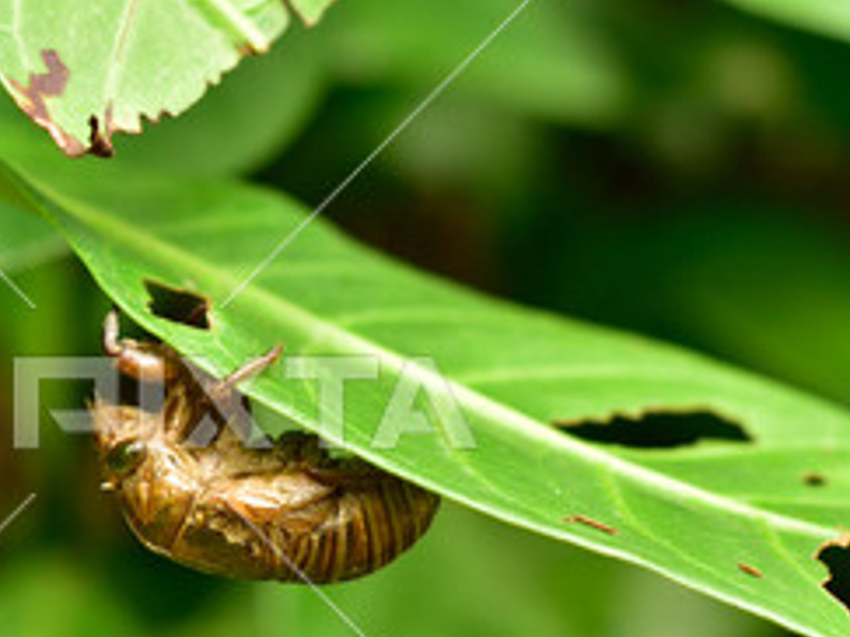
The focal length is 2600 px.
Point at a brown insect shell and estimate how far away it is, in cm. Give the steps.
Pixel: (246, 484)
Edge pixels: (96, 421), (400, 551)
Apparent span = √((400 − 96)² + (551 − 421)²) = 331 px
Physical span ≈ 2.8 cm
Distance from the camera = focal length × physical span / apparent span = 2600 × 2.8 / 331 = 22.0 cm
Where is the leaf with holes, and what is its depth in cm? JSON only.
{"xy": [508, 400], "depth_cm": 19.5}
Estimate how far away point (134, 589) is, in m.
0.338
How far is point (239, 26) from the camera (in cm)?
18.1
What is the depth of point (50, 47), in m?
0.177
